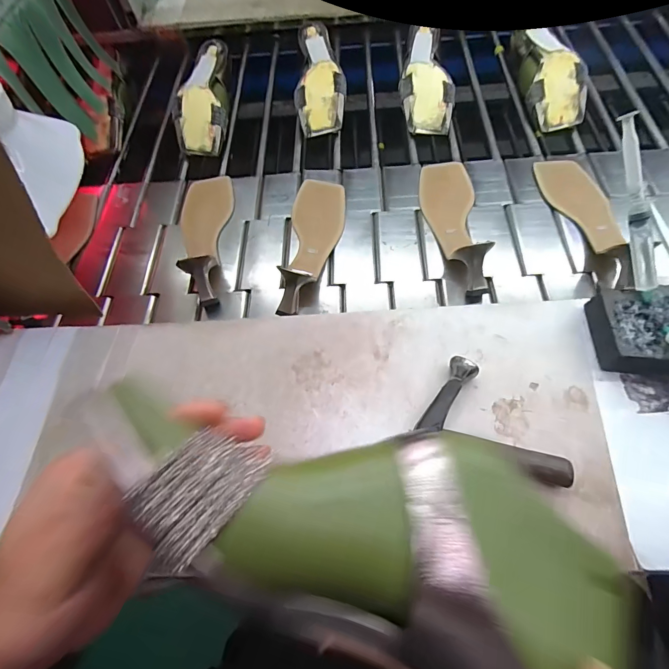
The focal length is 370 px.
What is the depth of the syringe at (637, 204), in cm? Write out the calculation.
Endpoints: (631, 112), (648, 297)
True size ≈ 17.0 cm
Size in pixels = √((648 − 631)² + (297 − 112)²) = 186 px
Depth = focal length × true size / size in pixels = 370 × 17.0 / 186 = 33.8 cm
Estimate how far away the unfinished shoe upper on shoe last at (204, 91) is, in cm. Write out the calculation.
Endpoints: (207, 40), (207, 156)
True size ≈ 20.3 cm
Size in pixels = 156 − 40 = 116 px
Depth = focal length × true size / size in pixels = 370 × 20.3 / 116 = 64.8 cm
